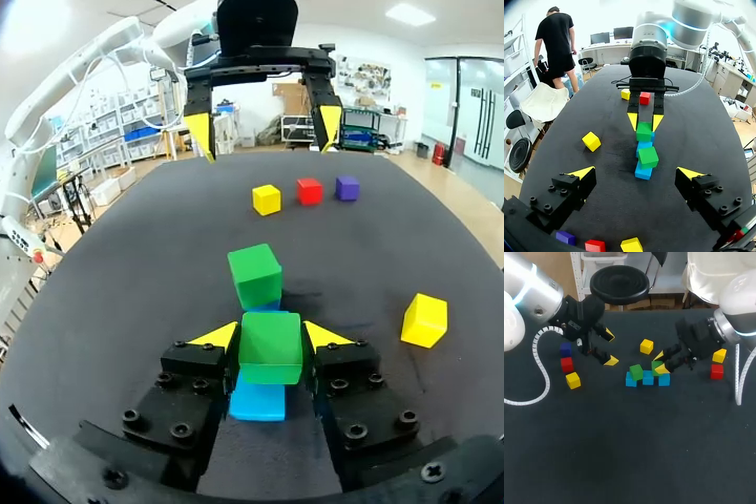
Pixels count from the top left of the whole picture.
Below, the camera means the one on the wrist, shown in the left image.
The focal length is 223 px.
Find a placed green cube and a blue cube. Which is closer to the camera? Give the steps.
Placed green cube: pixel (254, 275), depth ≈ 13.7 cm
Blue cube: pixel (259, 400), depth ≈ 9.8 cm
Comparison: 9.8 < 13.7
Closer: blue cube
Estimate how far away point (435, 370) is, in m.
0.121
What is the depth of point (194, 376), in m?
0.063
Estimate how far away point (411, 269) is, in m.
0.215
